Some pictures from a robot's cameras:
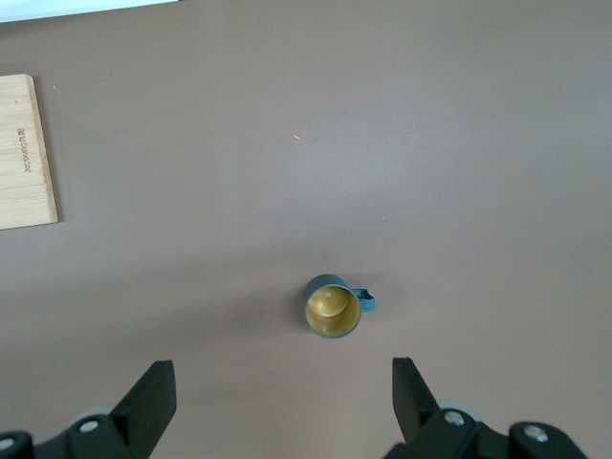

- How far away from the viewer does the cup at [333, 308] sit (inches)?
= 24.8
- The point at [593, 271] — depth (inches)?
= 24.9
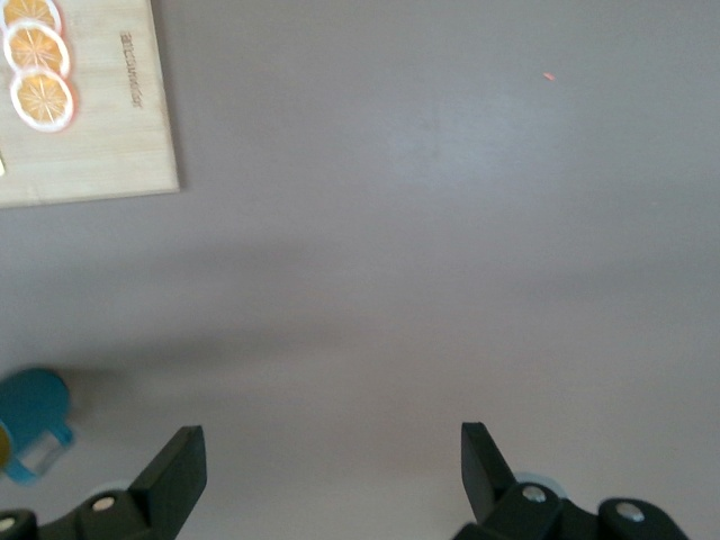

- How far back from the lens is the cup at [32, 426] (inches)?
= 17.3
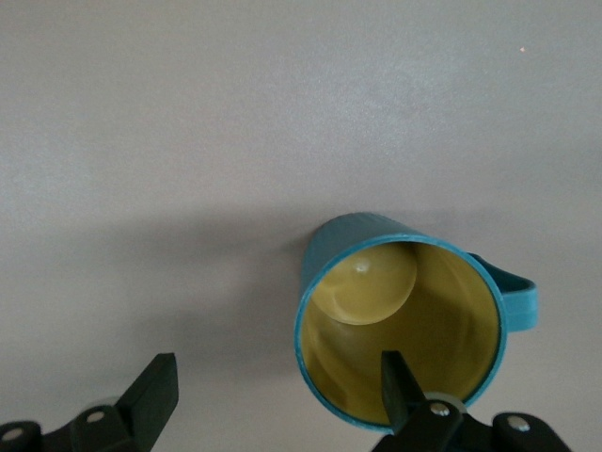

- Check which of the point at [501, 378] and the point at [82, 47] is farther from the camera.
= point at [501, 378]
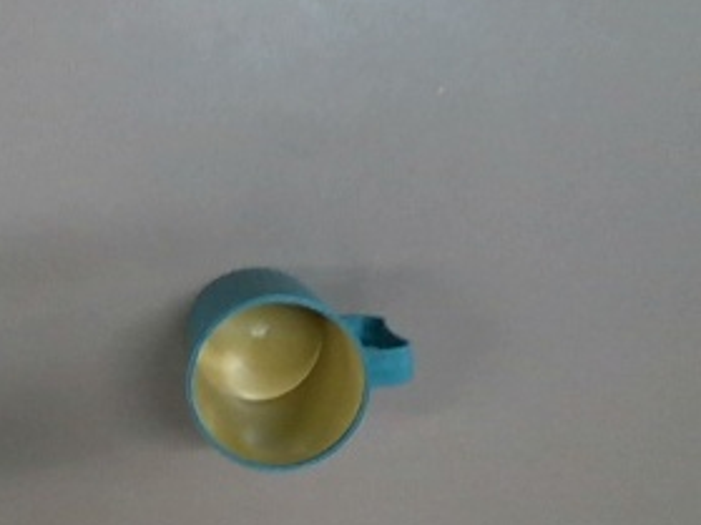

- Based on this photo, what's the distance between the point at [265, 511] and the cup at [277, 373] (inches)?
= 3.2
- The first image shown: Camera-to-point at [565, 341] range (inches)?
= 25.3
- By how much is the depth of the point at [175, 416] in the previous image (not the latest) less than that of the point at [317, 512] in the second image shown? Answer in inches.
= 12.0
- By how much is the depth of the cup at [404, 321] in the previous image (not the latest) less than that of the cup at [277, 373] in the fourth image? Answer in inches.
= 12.4
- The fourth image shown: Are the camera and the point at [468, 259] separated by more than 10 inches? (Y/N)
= Y.
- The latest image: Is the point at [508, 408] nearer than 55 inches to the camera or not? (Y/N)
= Y.
